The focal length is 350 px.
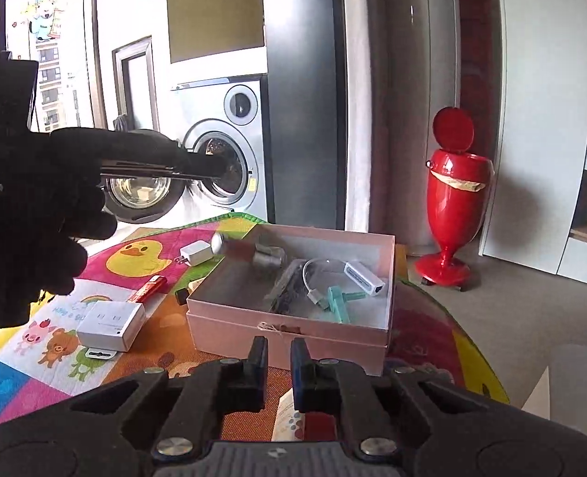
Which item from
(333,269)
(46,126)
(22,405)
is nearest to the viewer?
(22,405)

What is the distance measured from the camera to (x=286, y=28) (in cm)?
120.8

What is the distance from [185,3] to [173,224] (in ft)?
4.366

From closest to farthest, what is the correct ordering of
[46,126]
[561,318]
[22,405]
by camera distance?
1. [22,405]
2. [561,318]
3. [46,126]

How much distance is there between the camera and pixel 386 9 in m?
1.185

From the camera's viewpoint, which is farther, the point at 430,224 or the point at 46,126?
the point at 46,126

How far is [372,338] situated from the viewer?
0.286 m

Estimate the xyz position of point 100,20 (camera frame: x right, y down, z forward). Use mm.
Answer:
(-1304, -1548, 1767)

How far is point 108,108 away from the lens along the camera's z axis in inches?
79.46

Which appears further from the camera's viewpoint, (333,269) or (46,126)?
(46,126)

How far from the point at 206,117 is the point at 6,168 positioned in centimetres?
155.5

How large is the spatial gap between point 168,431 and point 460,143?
1.492 meters

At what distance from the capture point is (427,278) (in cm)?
138.0

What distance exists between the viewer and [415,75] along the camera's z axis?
1.270 meters

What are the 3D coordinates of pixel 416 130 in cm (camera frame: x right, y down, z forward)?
(52.8, -46.6, 136.9)

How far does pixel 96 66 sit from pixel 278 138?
1573 mm

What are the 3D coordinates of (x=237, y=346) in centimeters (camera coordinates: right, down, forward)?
(-5.7, 11.0, 33.7)

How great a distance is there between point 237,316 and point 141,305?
0.160 metres

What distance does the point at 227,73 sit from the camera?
4.803 feet

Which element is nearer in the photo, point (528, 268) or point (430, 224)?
point (430, 224)

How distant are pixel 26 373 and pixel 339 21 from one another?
1.362 m

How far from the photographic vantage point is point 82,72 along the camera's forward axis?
1.909 meters

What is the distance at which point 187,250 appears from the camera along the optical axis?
1.764 feet
